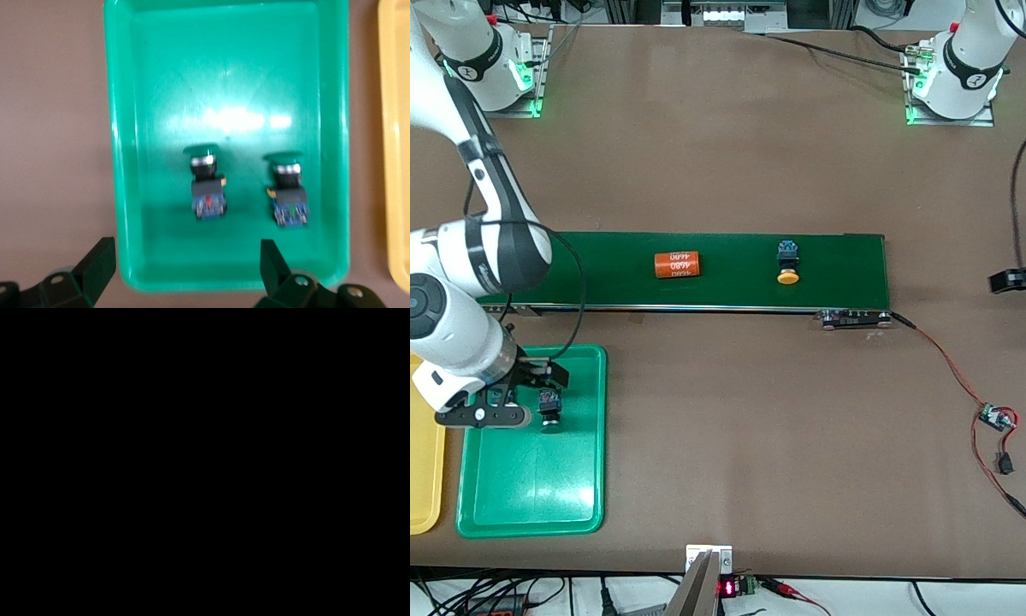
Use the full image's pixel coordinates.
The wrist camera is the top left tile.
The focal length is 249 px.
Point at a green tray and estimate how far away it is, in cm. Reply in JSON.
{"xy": [231, 77], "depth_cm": 28.2}
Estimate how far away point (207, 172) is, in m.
0.263
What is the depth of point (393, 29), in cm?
24.5
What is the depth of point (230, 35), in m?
0.279
